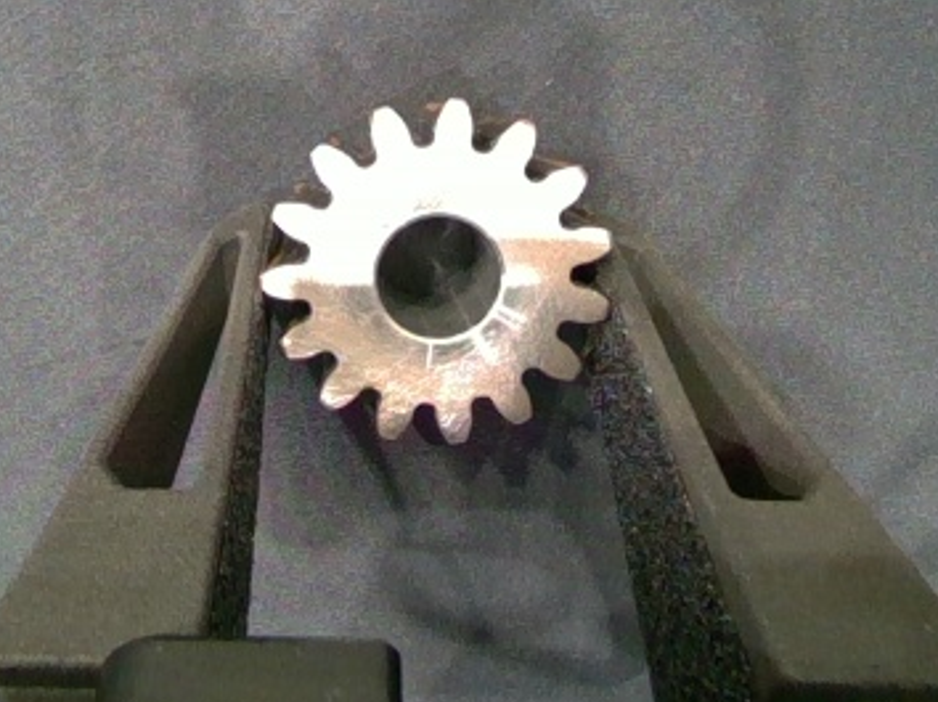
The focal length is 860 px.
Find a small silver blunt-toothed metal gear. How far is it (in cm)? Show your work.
Pixel: (488, 300)
Edge pixels: (382, 109), (483, 399)
Size in pixels = √((483 − 382)² + (399 − 109)²) = 307 px
Real size ≈ 3.8 cm
Distance from the camera = focal length × real size / size in pixels = 860 × 3.8 / 307 = 10.6 cm
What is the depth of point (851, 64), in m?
0.126
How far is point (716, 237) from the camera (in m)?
0.131
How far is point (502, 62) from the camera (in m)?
0.125
